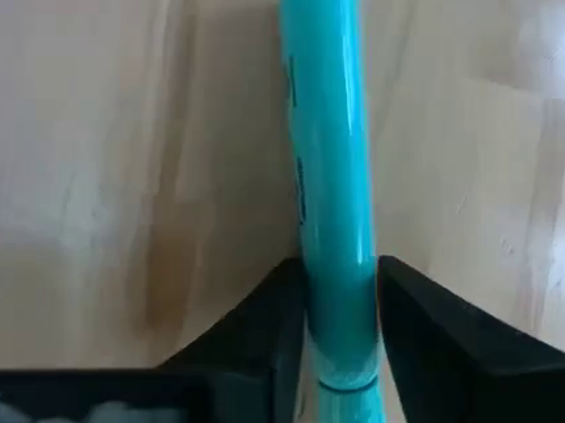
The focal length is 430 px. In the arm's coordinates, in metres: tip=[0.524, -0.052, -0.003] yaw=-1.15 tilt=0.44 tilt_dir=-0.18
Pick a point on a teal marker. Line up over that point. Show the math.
Teal marker: pixel (329, 197)
Spot straight below the gripper: (348, 277)
Offset right in the image ≈ -0.011 m
Offset up in the image ≈ 0.020 m
Image right, in the arm's axes = (cos(yaw), sin(yaw)) = (cos(-1.15), sin(-1.15)) = (0.408, -0.913)
Image up, in the arm's axes = (-sin(yaw), cos(yaw)) = (0.913, 0.408)
Move = offset right * image right + offset up * image up = -0.011 * (0.408, -0.913) + 0.020 * (0.913, 0.408) = (0.014, 0.018) m
Goal = tip + move = (0.524, -0.052) + (0.014, 0.018) = (0.538, -0.034) m
Distance to move = sqrt(0.014^2 + 0.018^2) = 0.023 m
Lined up already (within 0.02 m)? 0.023 >= 0.02, so no
